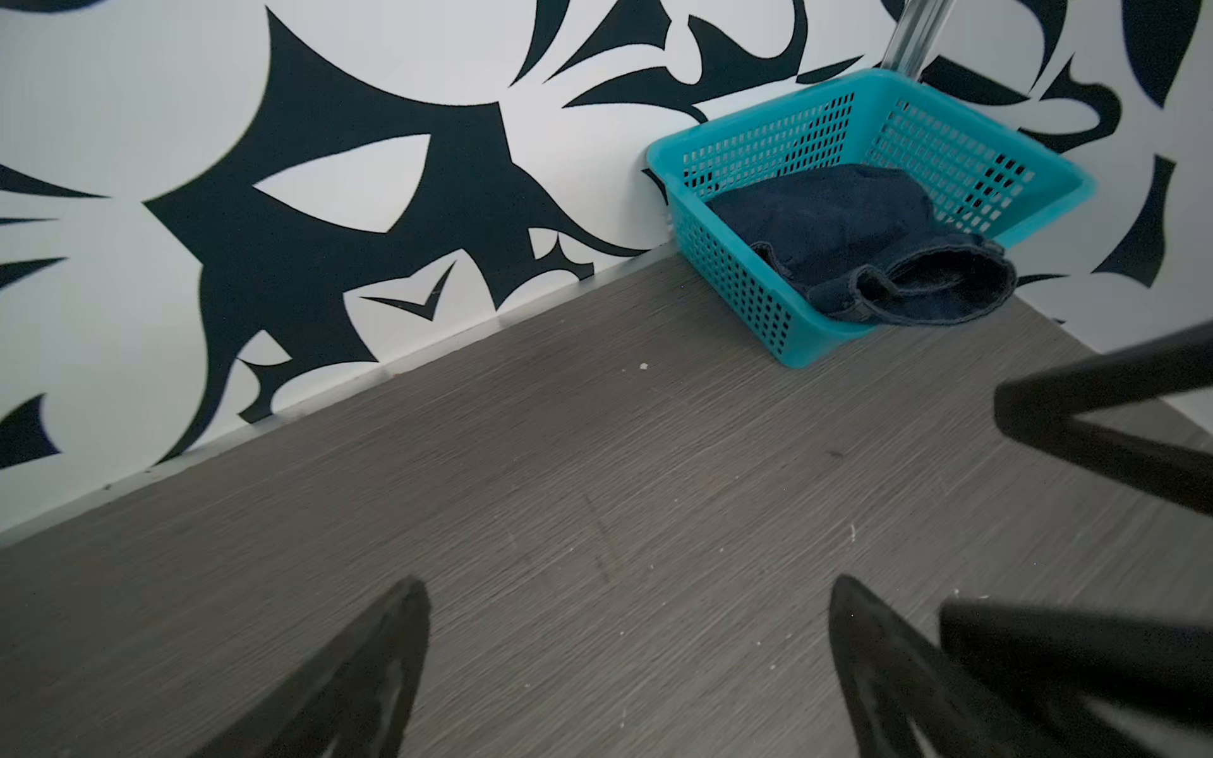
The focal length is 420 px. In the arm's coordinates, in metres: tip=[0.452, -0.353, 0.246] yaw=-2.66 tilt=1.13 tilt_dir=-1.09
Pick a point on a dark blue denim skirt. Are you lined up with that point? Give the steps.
Dark blue denim skirt: at (853, 242)
Going straight down, the gripper lands at: (616, 677)
Gap right in the picture: about 0.235 m
Gap up in the picture: about 0.325 m
Picture right, in the arm's axes = (cos(yaw), sin(yaw)) = (cos(-2.66), sin(-2.66)) = (-0.886, -0.463)
Picture up, in the arm's axes = (-sin(yaw), cos(yaw)) = (0.463, -0.886)
Move = gap right * picture right + gap up * picture up = 0.235 * (-0.886, -0.463) + 0.325 * (0.463, -0.886) = (-0.058, -0.397) m
New position = tip + move = (0.452, -0.353) + (-0.058, -0.397) = (0.394, -0.750) m
Length of the move = sqrt((-0.058)^2 + (-0.397)^2) = 0.401 m
Lined up (within 0.02 m)? 0.401 >= 0.02, so no
